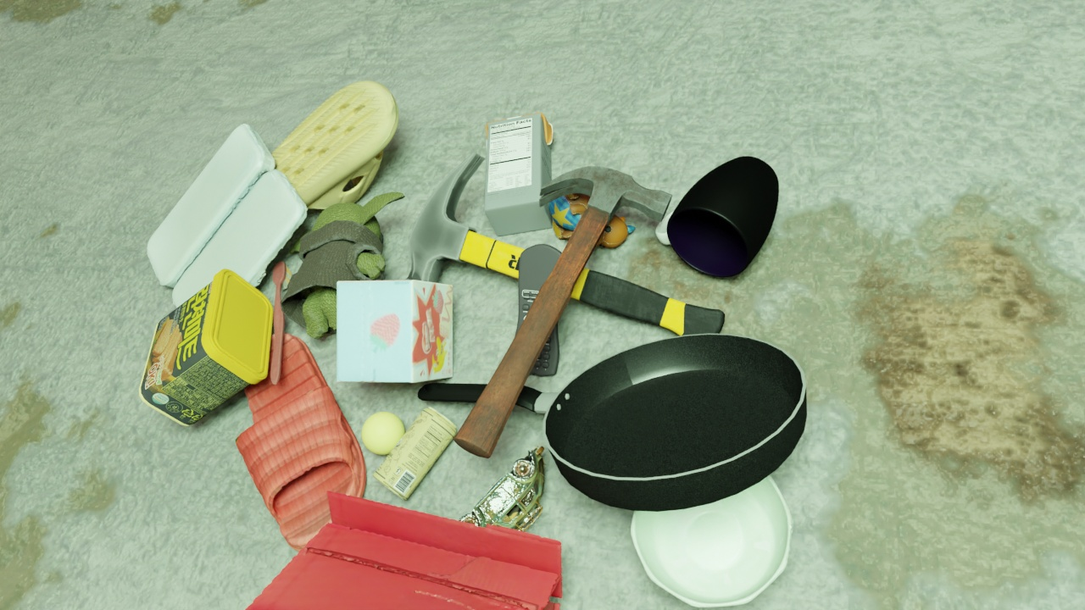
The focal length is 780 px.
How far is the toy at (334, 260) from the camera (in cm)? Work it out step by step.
Edges: (398, 192), (296, 322)
Actual span across the line of sight: about 17.3 cm
Span in pixels = sqrt((398 - 296)^2 + (322 - 192)^2) = 165 px
Distance = focal length * actual span / span in pixels = 780 * 17.3 / 165 = 81.8 cm
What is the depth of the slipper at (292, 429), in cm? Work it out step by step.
Edges: (282, 344), (363, 494)
Actual span across the line of sight: about 16.5 cm
Span in pixels = sqrt((363 - 282)^2 + (494 - 344)^2) = 170 px
Distance = focal length * actual span / span in pixels = 780 * 16.5 / 170 = 75.7 cm
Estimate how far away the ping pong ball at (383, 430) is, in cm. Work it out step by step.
Edges: (395, 414), (368, 450)
Actual span across the line of sight: about 4.2 cm
Span in pixels = sqrt((395 - 368)^2 + (450 - 414)^2) = 45 px
Distance = focal length * actual span / span in pixels = 780 * 4.2 / 45 = 72.8 cm
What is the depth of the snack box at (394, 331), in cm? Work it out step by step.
Edges: (336, 331), (453, 331)
Actual span across the line of sight: about 11.0 cm
Span in pixels = 453 - 336 = 117 px
Distance = focal length * actual span / span in pixels = 780 * 11.0 / 117 = 73.3 cm
